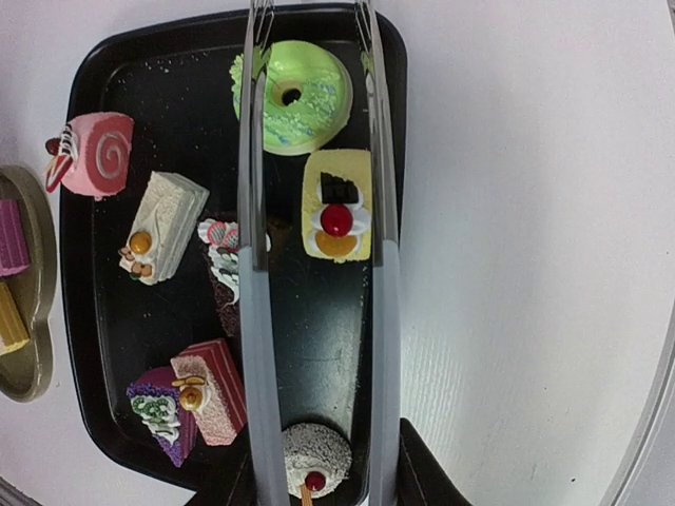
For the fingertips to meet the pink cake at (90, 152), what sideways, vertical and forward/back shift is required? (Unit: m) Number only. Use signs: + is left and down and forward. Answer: (0.150, -0.061, 0.140)
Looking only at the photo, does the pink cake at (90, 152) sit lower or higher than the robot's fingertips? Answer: higher
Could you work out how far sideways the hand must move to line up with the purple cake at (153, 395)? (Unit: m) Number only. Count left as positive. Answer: 0.117
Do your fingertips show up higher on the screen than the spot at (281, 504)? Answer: yes
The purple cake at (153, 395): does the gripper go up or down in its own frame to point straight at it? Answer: down
